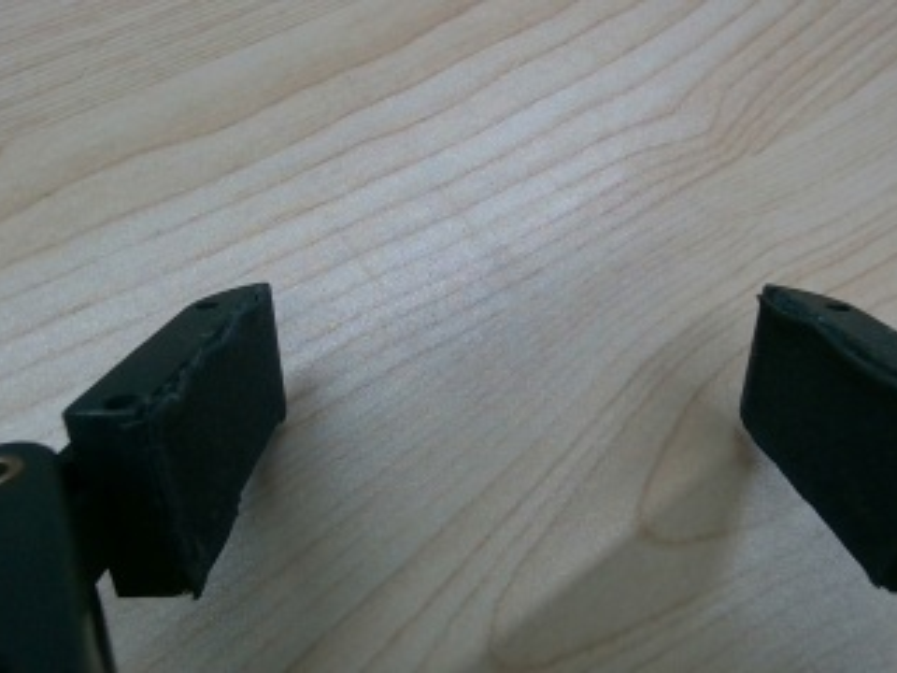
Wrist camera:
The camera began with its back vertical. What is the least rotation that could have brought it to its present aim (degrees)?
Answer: 65°.
